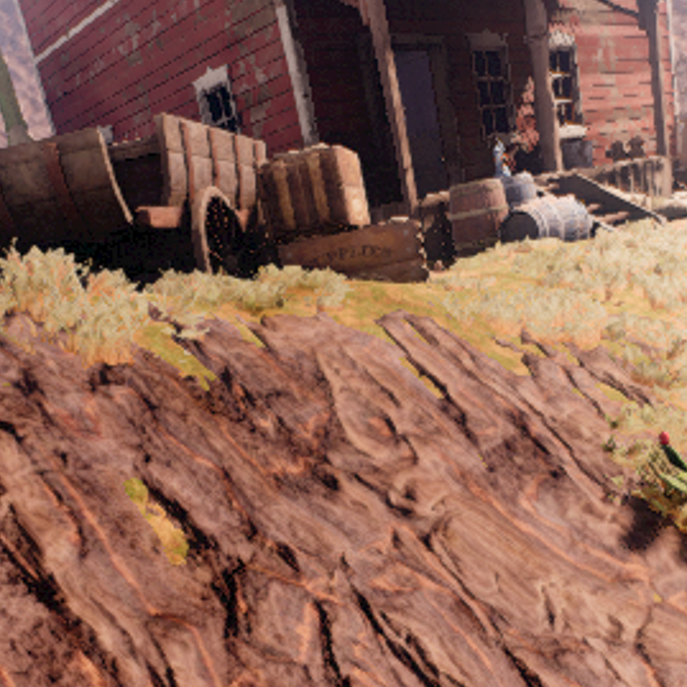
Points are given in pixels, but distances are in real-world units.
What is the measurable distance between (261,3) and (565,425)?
937 centimetres

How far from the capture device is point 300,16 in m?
12.0

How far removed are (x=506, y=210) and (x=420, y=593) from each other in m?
7.88

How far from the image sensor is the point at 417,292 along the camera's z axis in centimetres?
552

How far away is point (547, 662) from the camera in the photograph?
110 inches

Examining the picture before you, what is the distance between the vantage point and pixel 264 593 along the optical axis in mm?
2517

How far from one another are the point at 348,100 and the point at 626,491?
946 cm

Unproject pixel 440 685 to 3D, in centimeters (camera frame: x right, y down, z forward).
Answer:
(31, 109, 243)

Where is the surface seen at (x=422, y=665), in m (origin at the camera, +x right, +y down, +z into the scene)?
(0.26, 1.04, 2.49)

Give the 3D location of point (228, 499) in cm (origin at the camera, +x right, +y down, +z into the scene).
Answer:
(-40, 56, 284)

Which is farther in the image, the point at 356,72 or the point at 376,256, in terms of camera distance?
the point at 356,72

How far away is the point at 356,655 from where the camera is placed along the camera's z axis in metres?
2.42

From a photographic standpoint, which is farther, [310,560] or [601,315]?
[601,315]

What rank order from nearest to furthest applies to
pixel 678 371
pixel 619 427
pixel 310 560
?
pixel 310 560 → pixel 619 427 → pixel 678 371

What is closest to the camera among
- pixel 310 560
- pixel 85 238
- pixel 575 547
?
pixel 310 560

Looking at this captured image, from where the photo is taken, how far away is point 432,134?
2180 centimetres

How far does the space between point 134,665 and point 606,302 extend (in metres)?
5.04

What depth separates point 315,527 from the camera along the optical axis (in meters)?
2.99

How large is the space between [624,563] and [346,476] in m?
1.37

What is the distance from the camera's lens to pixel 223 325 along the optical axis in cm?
414

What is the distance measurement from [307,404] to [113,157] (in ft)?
10.9

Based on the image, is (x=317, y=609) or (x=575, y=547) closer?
(x=317, y=609)

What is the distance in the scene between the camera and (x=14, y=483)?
2.36m
